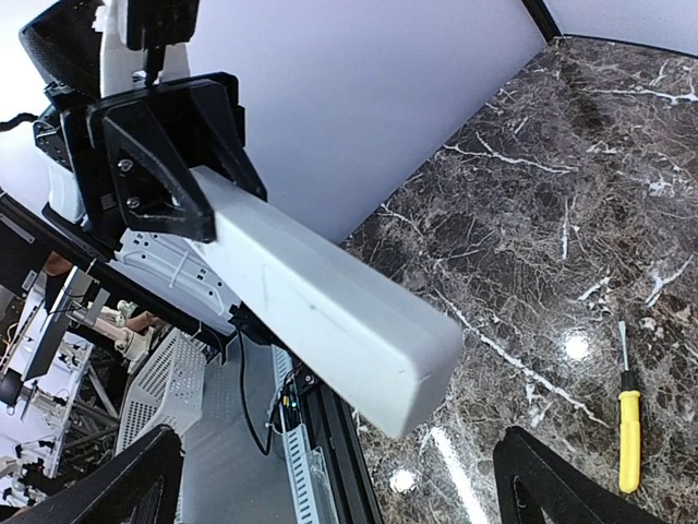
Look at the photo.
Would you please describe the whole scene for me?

A black robotic gripper is holding a long white block-shaped object above a dark, marble-patterned surface with white veins. A screwdriver with a yellow handle lies on the surface to the right. At the left, beyond the edge of the surface, there are a white perforated basket and various pieces of equipment.

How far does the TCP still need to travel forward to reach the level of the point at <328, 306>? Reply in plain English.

The forward distance from the fingertips along the approach axis to the point at <328, 306> is 1.8 centimetres.

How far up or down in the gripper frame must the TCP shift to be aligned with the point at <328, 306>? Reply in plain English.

In the eye-in-hand camera, the up/down gap between the gripper's aim and the point at <328, 306> is 3.7 centimetres up.

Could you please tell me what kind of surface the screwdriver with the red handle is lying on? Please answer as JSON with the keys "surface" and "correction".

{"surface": "a dark, marble-patterned surface with white veins", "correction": "The screwdriver's handle is yellow, not red."}

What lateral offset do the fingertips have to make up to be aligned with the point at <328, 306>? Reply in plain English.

Lining my fingers up with the point at <328, 306> takes a sideways move of 0.3 centimetres to the left.

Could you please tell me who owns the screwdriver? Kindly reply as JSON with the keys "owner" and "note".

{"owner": null, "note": "I'm sorry, but the photo doesn't show who owns the screwdriver."}

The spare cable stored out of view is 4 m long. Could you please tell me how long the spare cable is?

It is 4 m long.

